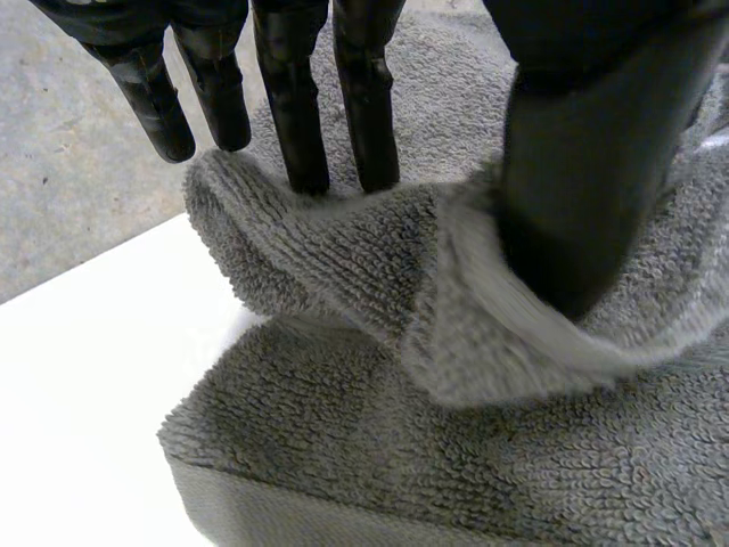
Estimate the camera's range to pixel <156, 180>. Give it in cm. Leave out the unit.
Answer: 55.7
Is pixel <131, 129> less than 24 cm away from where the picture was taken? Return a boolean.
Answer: False
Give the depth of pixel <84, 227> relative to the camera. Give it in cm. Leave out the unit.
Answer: 53.2
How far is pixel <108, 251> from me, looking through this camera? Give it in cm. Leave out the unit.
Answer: 52.6
